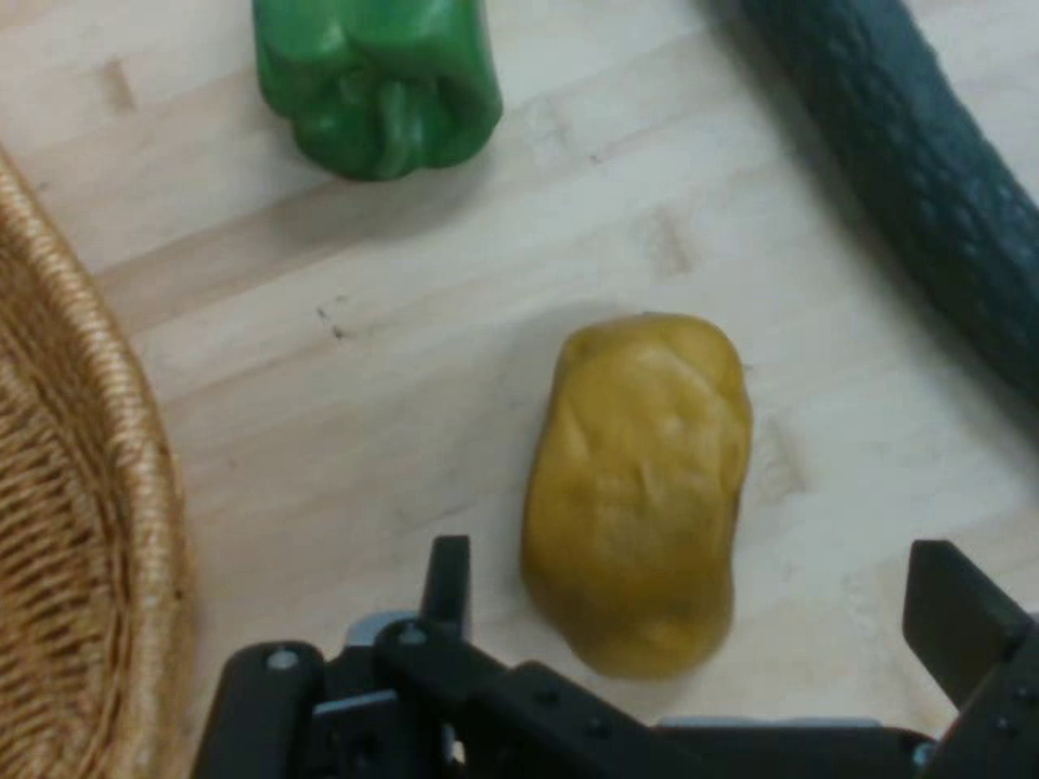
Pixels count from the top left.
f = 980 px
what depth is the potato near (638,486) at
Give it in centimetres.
22.7
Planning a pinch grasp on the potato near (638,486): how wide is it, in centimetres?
4.9
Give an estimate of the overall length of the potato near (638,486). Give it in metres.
0.089
